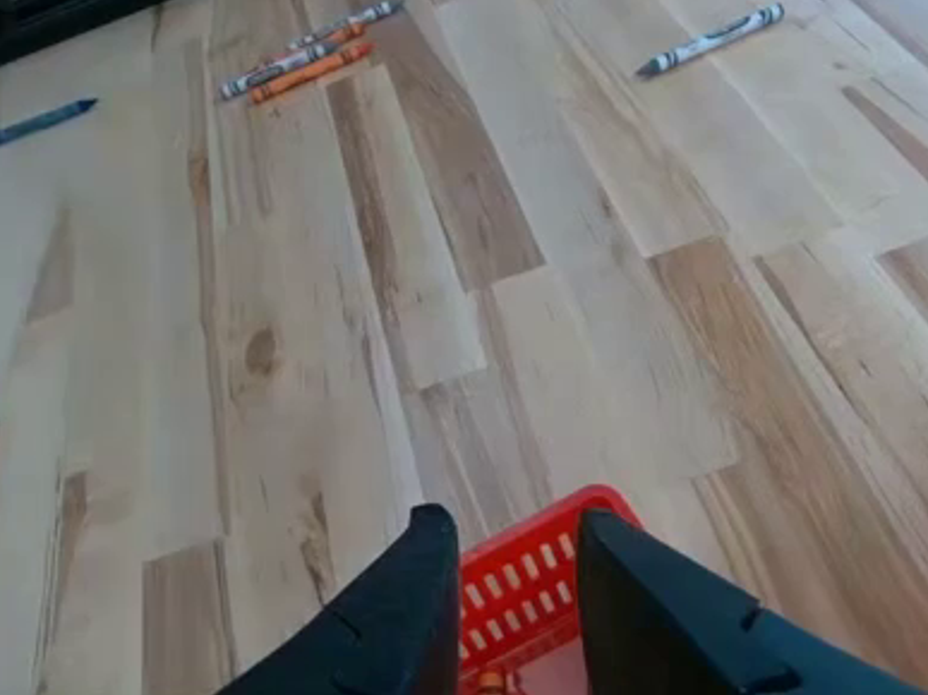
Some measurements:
Along the tool's pointing axis, how far past the tip is the orange-red crayon located at (x=490, y=686), in mm?
~125 millimeters.
What advance is still needed to bring the fingertips level with the red basket located at (x=521, y=631), in mm?
~134 millimeters.
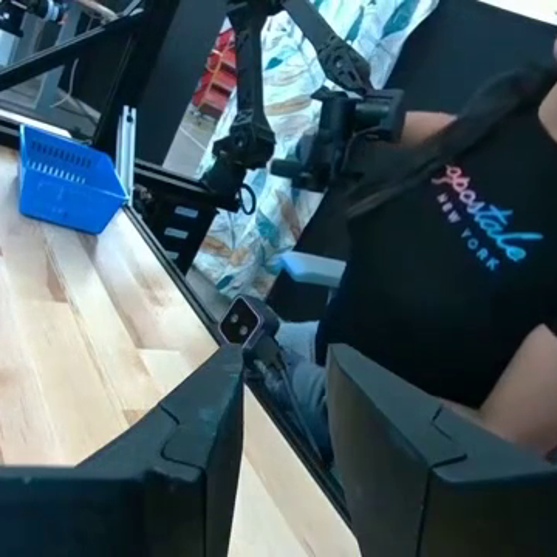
Along the tool's pointing axis, how far past the tip is the black T-shirt located at (x=548, y=237), in mm?
~324 millimeters.
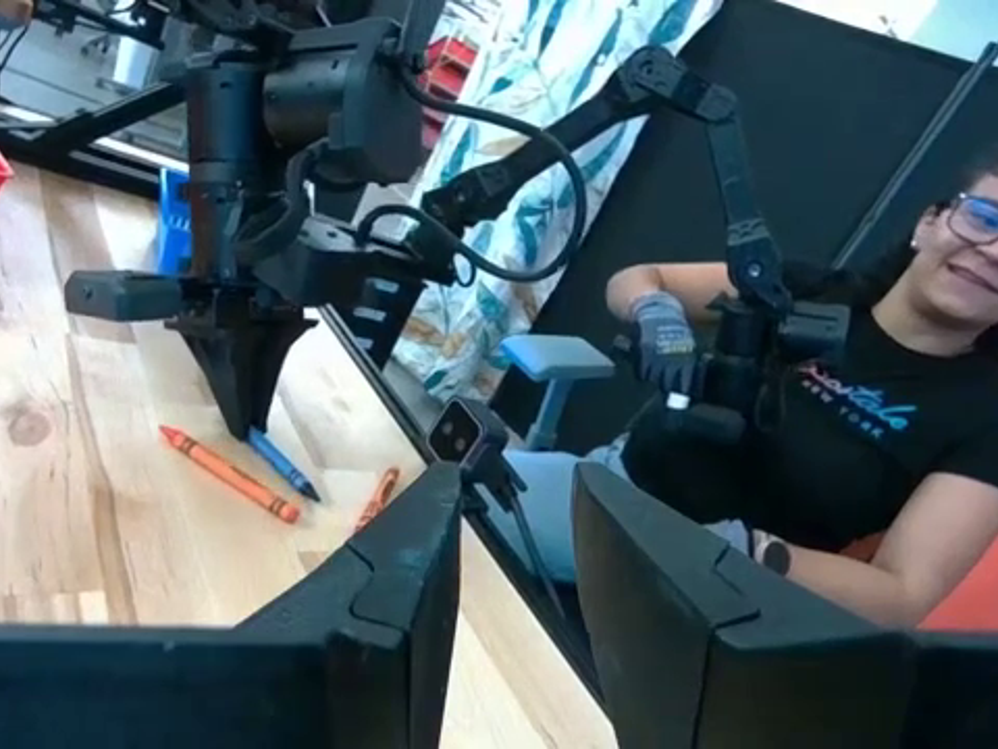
Along the tool's pointing axis, how far past the tip is the blue crayon located at (x=260, y=444), in mm?
~278 millimeters.
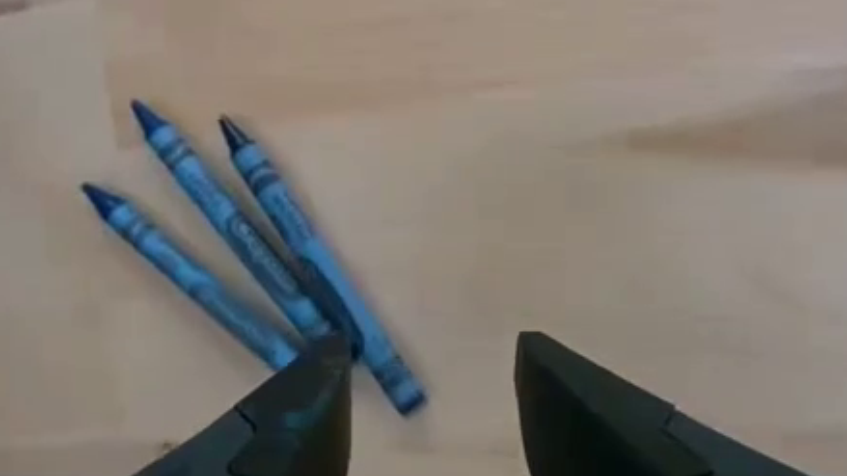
Along the tool's pointing axis, how far past the tip is the blue paper-wrapped crayon located at (x=236, y=230), in mm?
~74 millimeters.
